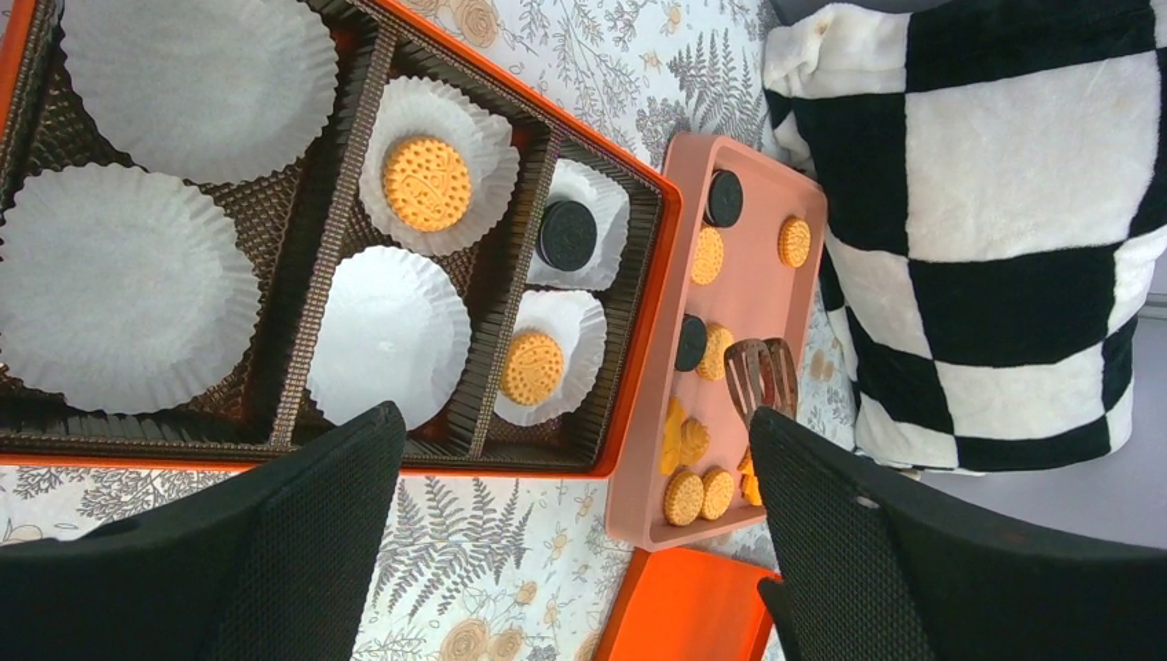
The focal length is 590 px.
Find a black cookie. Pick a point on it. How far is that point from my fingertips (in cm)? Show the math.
Where the fingertips would meet: at (577, 411), depth ≈ 14.9 cm
Black cookie: at (564, 247), depth ≈ 38.4 cm
Forward = object depth - fingertip depth = 38.4 - 14.9 = 23.5 cm
Right of the fingertips ≈ -1.2 cm
Down from the fingertips ≈ -7.7 cm
Distance = √(forward² + right² + down²) = √(23.5² + (-1.2)² + (-7.7)²) = 24.8 cm
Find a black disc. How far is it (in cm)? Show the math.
Position in the image: (691, 347)
Opposite edges: (687, 370), (696, 317)
Span in the image = √((696 - 687)² + (370 - 317)²) = 54 px
Real span ≈ 4.3 cm
Distance = focal length × real span / span in the image = 590 × 4.3 / 54 = 47.0 cm
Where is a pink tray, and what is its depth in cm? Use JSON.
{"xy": [760, 295], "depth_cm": 57.0}
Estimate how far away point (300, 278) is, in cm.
25.5
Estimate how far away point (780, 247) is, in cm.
57.6
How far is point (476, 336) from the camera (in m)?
0.333
